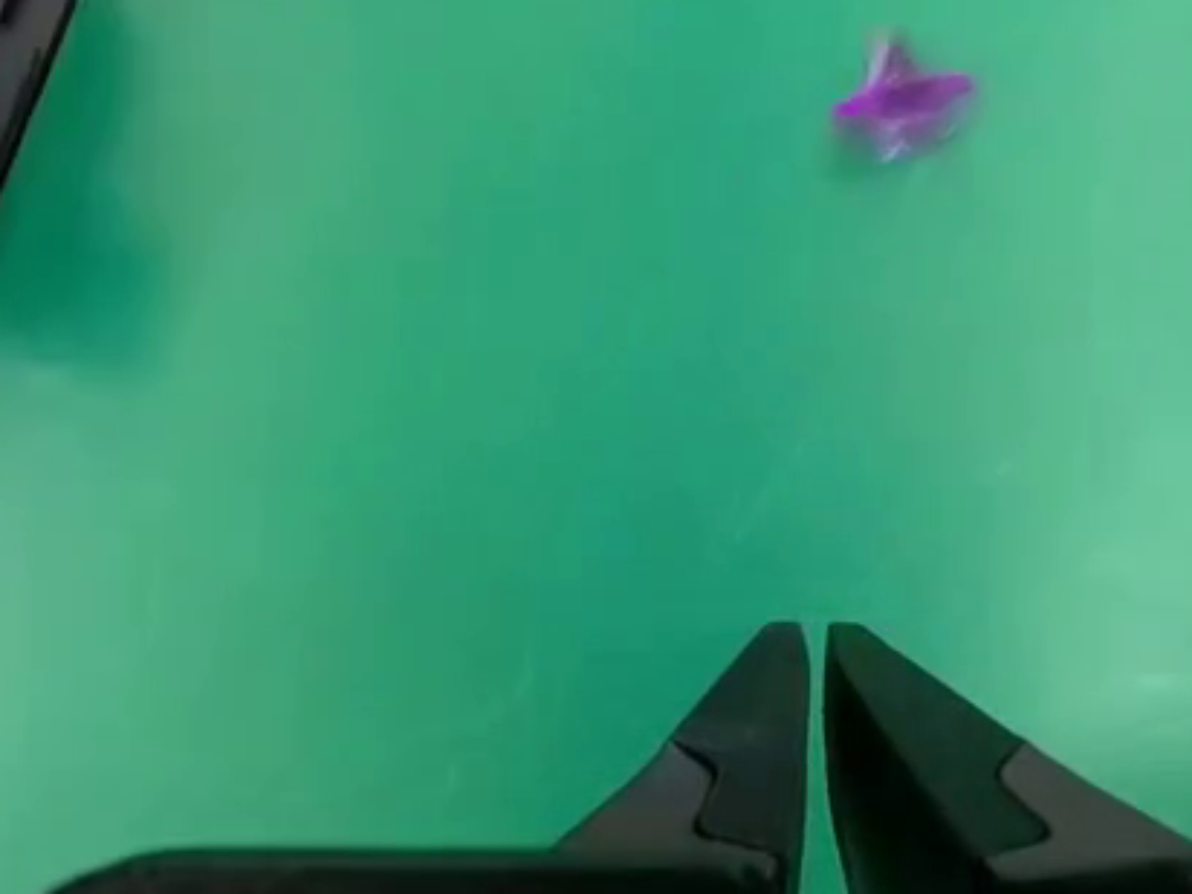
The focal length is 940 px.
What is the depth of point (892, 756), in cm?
7.3
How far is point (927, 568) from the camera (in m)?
0.148
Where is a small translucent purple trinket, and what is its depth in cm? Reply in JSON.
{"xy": [904, 108], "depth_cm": 16.4}
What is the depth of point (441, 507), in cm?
15.9
